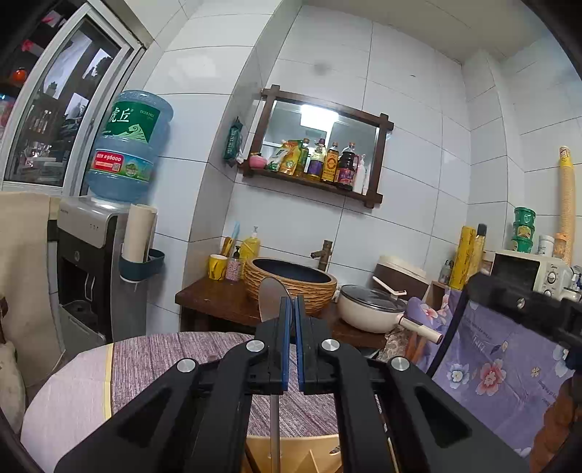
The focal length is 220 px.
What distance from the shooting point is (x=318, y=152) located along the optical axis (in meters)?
1.056

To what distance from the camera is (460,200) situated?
1.144 m

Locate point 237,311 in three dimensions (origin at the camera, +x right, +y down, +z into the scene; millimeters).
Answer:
(-185, 227, 719)

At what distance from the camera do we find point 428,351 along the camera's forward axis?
63.8 centimetres

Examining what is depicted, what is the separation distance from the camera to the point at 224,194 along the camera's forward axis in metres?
1.030

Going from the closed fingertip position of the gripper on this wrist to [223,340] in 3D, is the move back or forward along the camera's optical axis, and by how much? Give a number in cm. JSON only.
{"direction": "forward", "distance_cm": 37.5}

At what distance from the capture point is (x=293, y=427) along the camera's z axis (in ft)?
0.920

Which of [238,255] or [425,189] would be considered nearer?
[238,255]

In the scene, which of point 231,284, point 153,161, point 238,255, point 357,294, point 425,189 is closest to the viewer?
point 153,161

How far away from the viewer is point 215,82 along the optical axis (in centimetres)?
69.4

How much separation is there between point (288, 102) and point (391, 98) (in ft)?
2.167

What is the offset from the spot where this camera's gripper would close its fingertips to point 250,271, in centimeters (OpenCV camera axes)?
(-15.2, 6.3, 67.3)

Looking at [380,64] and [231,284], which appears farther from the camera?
[380,64]

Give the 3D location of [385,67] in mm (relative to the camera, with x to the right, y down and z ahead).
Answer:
(641, -1212, 1068)

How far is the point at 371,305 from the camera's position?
72.3 centimetres

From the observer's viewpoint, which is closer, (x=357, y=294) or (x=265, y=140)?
(x=357, y=294)

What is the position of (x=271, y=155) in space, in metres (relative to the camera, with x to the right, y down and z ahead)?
(-0.102, -0.445, 1.060)

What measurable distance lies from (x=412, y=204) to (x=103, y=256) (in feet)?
4.729

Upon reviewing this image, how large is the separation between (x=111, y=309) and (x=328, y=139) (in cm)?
125.6

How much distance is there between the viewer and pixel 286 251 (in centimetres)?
115.4

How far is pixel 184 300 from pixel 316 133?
3.399 feet

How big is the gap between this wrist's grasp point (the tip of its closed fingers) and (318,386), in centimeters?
7.0

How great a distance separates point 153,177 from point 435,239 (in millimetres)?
1504

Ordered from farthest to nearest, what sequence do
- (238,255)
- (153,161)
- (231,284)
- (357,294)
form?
(238,255)
(231,284)
(357,294)
(153,161)

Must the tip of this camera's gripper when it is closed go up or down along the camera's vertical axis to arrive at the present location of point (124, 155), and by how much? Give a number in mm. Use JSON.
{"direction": "up", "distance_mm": 310}

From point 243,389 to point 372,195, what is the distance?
115.6 centimetres

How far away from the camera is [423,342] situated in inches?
25.82
